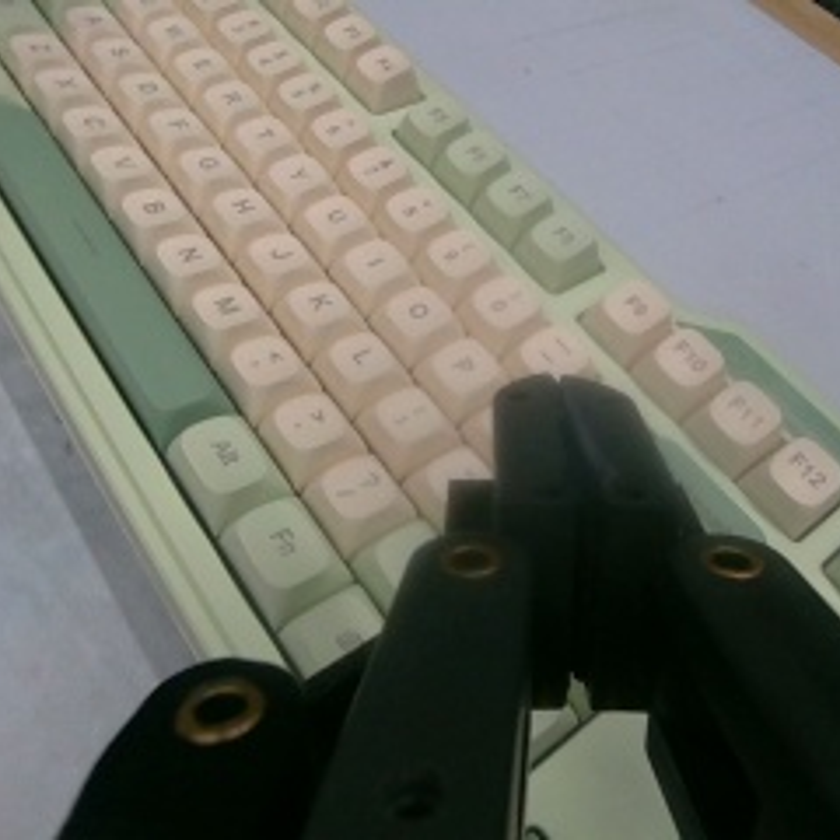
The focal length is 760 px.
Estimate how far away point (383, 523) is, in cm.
15.2
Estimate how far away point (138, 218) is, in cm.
18.5
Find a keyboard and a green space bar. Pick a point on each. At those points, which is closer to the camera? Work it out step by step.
Keyboard: at (288, 264), depth ≈ 18.6 cm
Green space bar: at (155, 362), depth ≈ 16.4 cm
Depths: 16.4 < 18.6
Closer: green space bar
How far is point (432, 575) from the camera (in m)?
0.07
